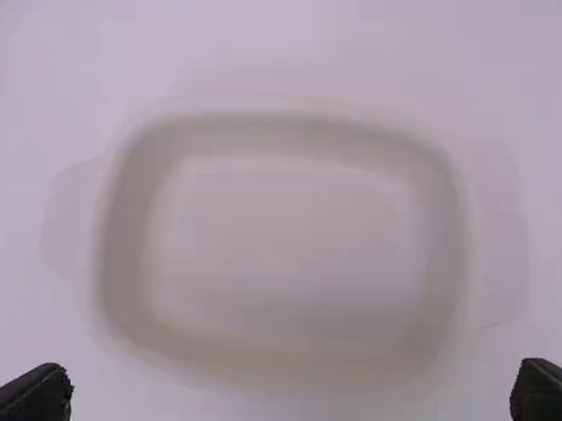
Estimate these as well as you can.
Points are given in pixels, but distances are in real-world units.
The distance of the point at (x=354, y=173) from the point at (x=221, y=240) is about 86 mm.
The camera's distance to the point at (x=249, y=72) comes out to 296 mm.
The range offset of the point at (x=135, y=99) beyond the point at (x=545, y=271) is 41 mm.
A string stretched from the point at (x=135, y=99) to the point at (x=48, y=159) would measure 65 mm.
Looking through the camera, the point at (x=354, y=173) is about 272 mm away.
